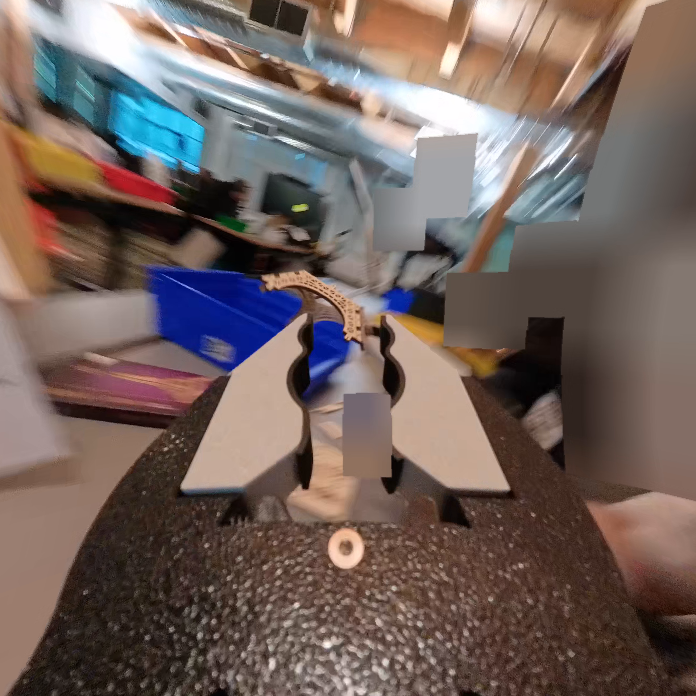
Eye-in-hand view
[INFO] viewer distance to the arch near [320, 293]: 7.1 in
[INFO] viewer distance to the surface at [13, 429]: 7.7 in
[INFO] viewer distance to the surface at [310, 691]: 1.4 in
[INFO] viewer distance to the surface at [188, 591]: 1.8 in
